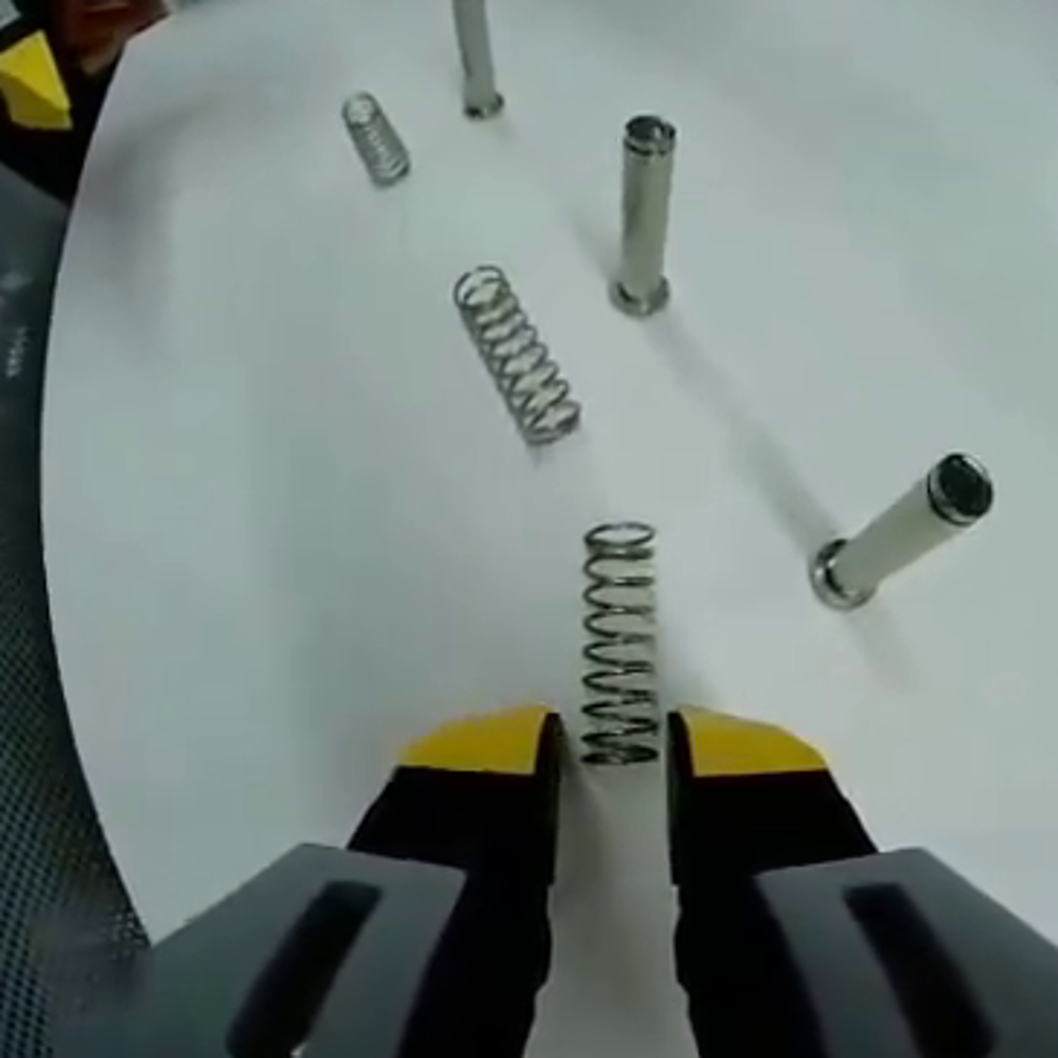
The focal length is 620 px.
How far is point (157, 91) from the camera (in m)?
0.267
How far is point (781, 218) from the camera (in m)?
0.186
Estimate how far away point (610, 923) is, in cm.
10.1
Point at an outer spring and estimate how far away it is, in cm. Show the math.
Position in the image: (621, 630)
Edges: (584, 644), (656, 644)
Size in pixels = 656 - 584 = 72 px
Real size ≈ 1.6 cm
Depth = focal length * real size / size in pixels = 620 * 1.6 / 72 = 13.8 cm
